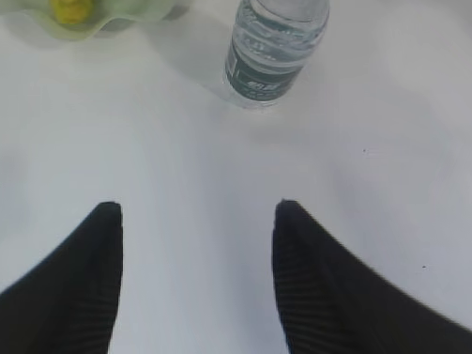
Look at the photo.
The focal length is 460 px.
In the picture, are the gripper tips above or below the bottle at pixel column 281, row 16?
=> below
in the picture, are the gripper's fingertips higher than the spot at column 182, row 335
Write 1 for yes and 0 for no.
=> 1
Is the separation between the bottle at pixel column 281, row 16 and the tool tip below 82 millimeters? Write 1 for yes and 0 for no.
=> 0
